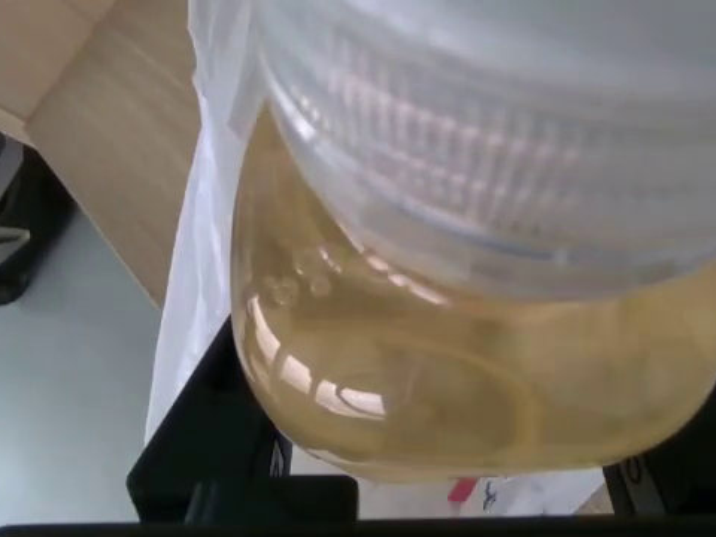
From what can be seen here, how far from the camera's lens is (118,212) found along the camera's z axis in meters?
0.402

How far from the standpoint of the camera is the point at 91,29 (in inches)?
18.38

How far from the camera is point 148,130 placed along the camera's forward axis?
42.8 cm

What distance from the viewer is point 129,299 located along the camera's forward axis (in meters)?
1.332

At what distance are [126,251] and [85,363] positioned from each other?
1.104 metres

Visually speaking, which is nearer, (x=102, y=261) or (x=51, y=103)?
(x=51, y=103)

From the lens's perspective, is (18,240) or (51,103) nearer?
(51,103)

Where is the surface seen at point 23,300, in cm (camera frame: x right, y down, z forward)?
(-99.3, 9.5, 148.8)

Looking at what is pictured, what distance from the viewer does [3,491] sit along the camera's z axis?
1.266 meters

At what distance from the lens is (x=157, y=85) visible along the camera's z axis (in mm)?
448

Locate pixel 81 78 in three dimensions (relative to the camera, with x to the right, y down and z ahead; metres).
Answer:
(-0.269, -0.186, 0.485)

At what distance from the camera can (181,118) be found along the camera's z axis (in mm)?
415

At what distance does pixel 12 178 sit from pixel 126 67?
3.491 feet

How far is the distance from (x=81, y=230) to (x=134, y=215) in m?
1.267

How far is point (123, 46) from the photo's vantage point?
49.1cm

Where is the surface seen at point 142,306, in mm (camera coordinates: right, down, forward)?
(-563, 99, 1301)

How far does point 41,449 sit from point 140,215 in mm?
1195

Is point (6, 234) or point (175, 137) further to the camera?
point (6, 234)

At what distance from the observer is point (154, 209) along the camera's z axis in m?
0.385

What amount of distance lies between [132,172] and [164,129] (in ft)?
0.150

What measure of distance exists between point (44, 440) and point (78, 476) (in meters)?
0.163
